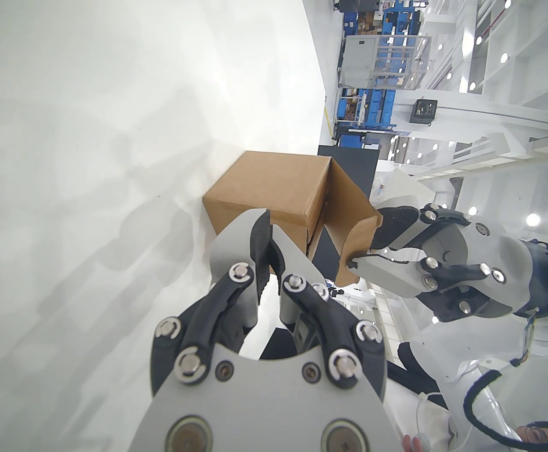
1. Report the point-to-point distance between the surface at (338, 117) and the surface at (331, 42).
324 cm
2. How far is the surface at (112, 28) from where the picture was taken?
8 cm
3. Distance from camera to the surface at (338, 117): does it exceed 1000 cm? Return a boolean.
false
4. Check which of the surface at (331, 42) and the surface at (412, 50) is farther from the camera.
the surface at (412, 50)
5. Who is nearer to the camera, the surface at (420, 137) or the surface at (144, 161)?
the surface at (144, 161)
